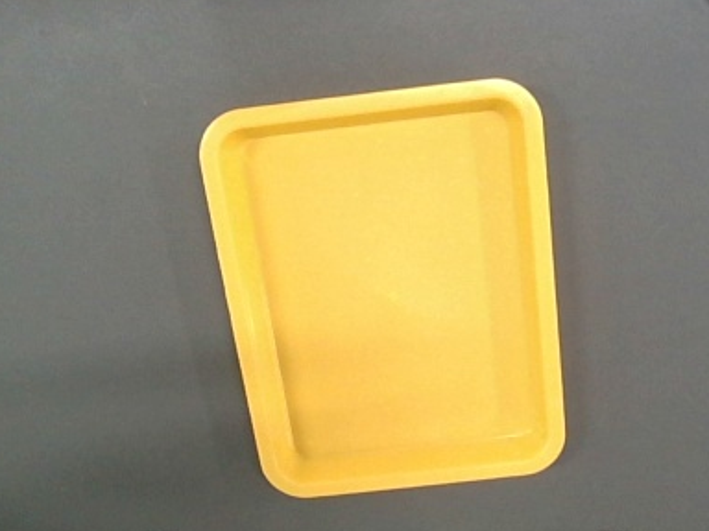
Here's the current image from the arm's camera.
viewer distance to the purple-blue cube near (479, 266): Purple-blue cube not found
yellow tray position in the image: (242, 139)
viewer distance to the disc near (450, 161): Not in frame
the point at (45, 391) camera distance: 662 mm
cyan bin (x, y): Not in this picture
the point at (288, 19) range from camera: 571 mm
